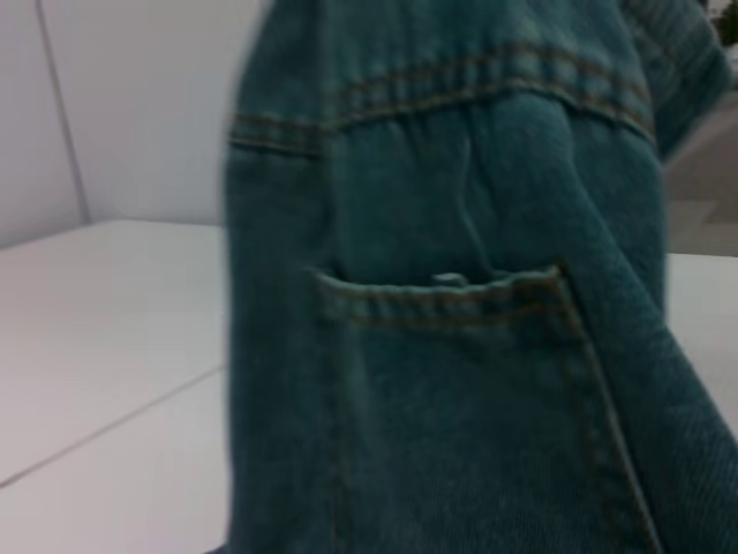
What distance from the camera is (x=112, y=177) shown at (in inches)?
40.02

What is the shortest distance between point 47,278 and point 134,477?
47.9 centimetres

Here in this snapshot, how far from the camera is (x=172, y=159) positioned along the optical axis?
3.111 ft

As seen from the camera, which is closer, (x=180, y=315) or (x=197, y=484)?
(x=197, y=484)

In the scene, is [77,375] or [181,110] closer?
[77,375]

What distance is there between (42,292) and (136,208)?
0.324m

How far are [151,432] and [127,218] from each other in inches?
27.43

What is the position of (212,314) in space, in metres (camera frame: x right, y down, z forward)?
(-0.123, 0.028, 0.585)

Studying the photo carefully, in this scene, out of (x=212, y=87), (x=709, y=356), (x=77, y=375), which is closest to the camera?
(x=709, y=356)

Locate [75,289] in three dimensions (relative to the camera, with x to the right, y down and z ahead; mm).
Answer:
(-288, 8, 714)

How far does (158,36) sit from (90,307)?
1.322 feet

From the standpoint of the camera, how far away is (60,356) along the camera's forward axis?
1.759ft

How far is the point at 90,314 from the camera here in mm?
627

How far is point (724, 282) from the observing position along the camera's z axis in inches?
20.04

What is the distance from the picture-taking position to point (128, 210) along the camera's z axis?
1.030 m

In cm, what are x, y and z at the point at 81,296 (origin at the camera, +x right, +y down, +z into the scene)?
(-27.2, 1.5, 68.7)

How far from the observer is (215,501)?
1.076 ft

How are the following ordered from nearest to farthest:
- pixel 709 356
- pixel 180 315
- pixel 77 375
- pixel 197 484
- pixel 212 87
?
pixel 197 484
pixel 709 356
pixel 77 375
pixel 180 315
pixel 212 87

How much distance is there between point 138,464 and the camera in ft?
1.209

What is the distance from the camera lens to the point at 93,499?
0.343m

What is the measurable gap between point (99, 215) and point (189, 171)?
0.209 m

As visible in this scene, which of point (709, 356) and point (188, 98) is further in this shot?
point (188, 98)

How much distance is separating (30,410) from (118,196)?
63.0cm
